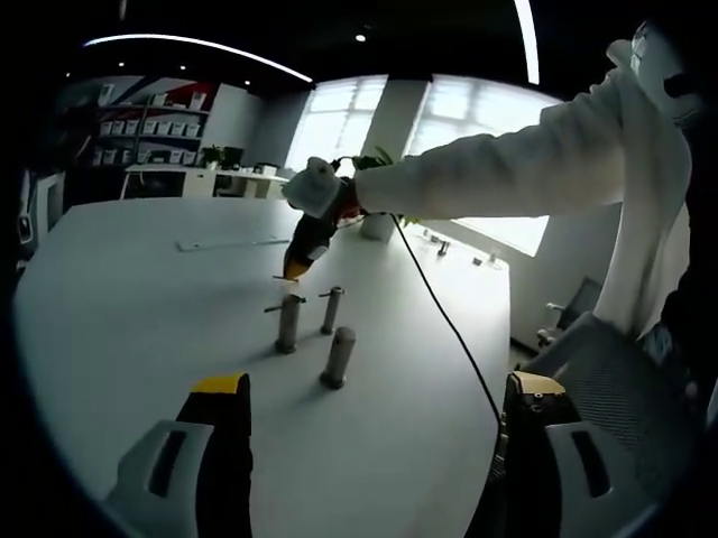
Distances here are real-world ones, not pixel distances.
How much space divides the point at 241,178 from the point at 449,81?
12.041ft

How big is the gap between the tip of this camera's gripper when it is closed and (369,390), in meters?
0.128

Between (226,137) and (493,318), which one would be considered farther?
(226,137)

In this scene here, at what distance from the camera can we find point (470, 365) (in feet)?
1.030

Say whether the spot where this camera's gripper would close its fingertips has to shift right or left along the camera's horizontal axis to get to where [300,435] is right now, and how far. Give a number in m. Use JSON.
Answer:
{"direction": "left", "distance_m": 0.063}

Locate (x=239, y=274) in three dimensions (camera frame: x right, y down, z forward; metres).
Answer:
(-0.228, 0.001, 0.358)

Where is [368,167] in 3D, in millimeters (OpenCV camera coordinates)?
(-20, -398, 834)

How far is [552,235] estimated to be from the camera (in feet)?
6.060

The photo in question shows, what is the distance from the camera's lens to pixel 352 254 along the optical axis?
647 mm

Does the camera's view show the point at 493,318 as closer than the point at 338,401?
No

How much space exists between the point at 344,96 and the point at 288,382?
14.033 feet

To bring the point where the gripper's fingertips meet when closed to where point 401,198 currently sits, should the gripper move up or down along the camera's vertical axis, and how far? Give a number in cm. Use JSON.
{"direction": "up", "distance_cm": 15.5}

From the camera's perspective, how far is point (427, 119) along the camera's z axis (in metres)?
2.416

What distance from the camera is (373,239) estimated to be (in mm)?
907

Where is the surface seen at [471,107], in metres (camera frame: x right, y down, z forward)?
(1.139, -1.935, 2.093)

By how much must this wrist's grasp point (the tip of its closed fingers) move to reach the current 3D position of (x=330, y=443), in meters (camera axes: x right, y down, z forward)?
(-0.039, 0.081, 0.040)

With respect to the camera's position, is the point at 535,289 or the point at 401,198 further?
the point at 535,289

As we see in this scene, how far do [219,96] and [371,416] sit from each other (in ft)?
20.031

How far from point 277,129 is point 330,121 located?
161.4cm

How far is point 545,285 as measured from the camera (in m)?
1.937

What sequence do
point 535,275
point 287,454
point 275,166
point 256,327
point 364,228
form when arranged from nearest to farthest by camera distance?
1. point 287,454
2. point 256,327
3. point 364,228
4. point 535,275
5. point 275,166

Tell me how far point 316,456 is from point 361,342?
17.3 cm

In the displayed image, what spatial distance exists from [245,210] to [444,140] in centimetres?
243.6

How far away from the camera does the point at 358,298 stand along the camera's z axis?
41.5 cm

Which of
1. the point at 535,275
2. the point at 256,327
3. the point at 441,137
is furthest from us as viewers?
the point at 441,137

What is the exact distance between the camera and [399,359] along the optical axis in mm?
292

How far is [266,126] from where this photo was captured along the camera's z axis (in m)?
4.343
